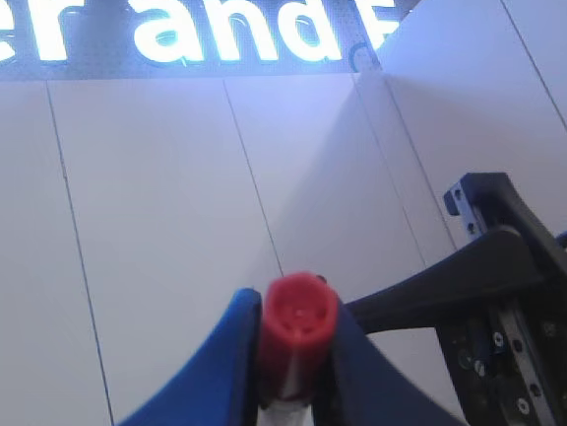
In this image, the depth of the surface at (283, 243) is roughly 1.09 m.
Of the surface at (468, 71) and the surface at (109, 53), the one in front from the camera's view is the surface at (468, 71).
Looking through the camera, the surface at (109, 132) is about 1.03 m away.
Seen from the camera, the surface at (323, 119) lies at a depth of 1.30 m.
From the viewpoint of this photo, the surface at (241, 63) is 1.88 m away.
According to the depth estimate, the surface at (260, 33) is 1.99 m from the camera.
